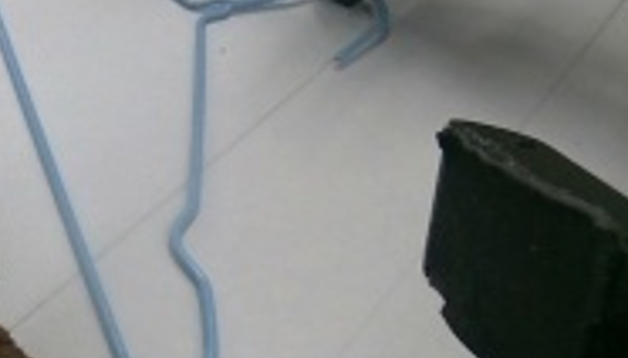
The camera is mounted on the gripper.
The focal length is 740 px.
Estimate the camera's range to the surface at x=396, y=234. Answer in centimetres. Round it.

It's 32 centimetres away.

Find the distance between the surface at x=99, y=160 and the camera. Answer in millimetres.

Maybe 299 millimetres.

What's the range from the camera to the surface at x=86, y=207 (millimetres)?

281 millimetres from the camera.

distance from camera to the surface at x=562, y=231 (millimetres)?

Roughly 93 millimetres.

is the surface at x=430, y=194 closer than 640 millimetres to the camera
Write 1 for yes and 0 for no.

1

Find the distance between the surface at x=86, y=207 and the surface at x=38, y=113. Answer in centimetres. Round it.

Straight line: 6 centimetres.

